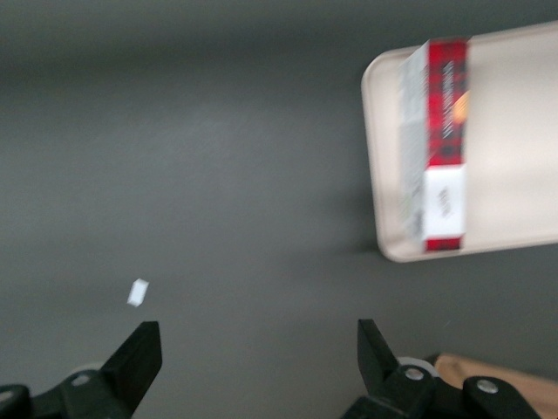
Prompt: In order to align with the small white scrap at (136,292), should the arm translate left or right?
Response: left

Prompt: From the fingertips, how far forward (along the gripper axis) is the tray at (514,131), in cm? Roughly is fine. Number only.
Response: 28

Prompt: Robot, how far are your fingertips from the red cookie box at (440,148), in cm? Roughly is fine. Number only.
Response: 28

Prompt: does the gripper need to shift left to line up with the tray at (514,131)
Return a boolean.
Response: False

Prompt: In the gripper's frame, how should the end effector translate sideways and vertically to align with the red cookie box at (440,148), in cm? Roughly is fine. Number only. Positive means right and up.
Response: [18, 9]

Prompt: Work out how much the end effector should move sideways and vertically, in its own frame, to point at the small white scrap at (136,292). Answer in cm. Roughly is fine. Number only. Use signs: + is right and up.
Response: [-20, -12]

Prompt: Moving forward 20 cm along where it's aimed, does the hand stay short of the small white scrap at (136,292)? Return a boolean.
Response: True

